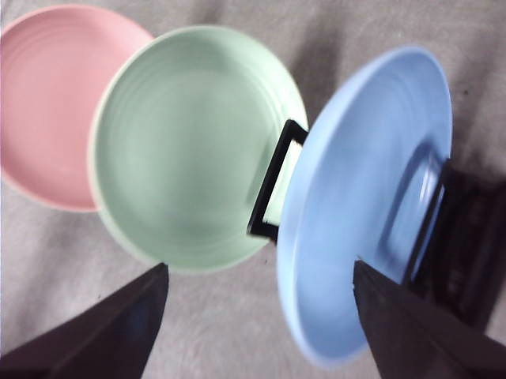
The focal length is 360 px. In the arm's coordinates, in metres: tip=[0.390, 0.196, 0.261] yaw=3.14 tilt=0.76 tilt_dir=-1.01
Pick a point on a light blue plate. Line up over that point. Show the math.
Light blue plate: pixel (375, 153)
Where the gripper would land: (303, 275)
Gap right in the picture ≈ 0.025 m
Gap up in the picture ≈ 0.078 m
Picture right, in the arm's axes = (cos(yaw), sin(yaw)) = (cos(3.14), sin(3.14)) = (-1.000, 0.002)
Picture up, in the arm's axes = (-sin(yaw), cos(yaw)) = (-0.002, -1.000)
Move = gap right × picture right + gap up × picture up = 0.025 × (-1.000, 0.002) + 0.078 × (-0.002, -1.000) = (-0.025, -0.078) m
Goal = tip + move = (0.390, 0.196) + (-0.025, -0.078) = (0.365, 0.118) m
Length of the move = √((-0.025)² + (-0.078)²) = 0.082 m
Lined up before the move (within 0.02 m)? 0.082 ≥ 0.02, so no
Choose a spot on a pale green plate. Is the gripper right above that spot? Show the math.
Pale green plate: pixel (192, 114)
Where the gripper would land: (303, 275)
Gap right in the picture ≈ -0.120 m
Gap up in the picture ≈ 0.134 m
Picture right, in the arm's axes = (cos(yaw), sin(yaw)) = (cos(3.14), sin(3.14)) = (-1.000, 0.002)
Picture up, in the arm's axes = (-sin(yaw), cos(yaw)) = (-0.002, -1.000)
Move = gap right × picture right + gap up × picture up = -0.120 × (-1.000, 0.002) + 0.134 × (-0.002, -1.000) = (0.120, -0.134) m
Goal = tip + move = (0.390, 0.196) + (0.120, -0.134) = (0.510, 0.062) m
Length of the move = √(0.120² + (-0.134)²) = 0.180 m
Lined up (within 0.02 m)? 0.180 ≥ 0.02, so no
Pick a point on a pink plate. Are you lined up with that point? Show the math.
Pink plate: pixel (64, 51)
Where the gripper would land: (303, 275)
Gap right in the picture ≈ -0.255 m
Gap up in the picture ≈ 0.214 m
Picture right, in the arm's axes = (cos(yaw), sin(yaw)) = (cos(3.14), sin(3.14)) = (-1.000, 0.002)
Picture up, in the arm's axes = (-sin(yaw), cos(yaw)) = (-0.002, -1.000)
Move = gap right × picture right + gap up × picture up = -0.255 × (-1.000, 0.002) + 0.214 × (-0.002, -1.000) = (0.255, -0.215) m
Goal = tip + move = (0.390, 0.196) + (0.255, -0.215) = (0.645, -0.019) m
Length of the move = √(0.255² + (-0.215)²) = 0.334 m
Lined up (within 0.02 m)? 0.334 ≥ 0.02, so no
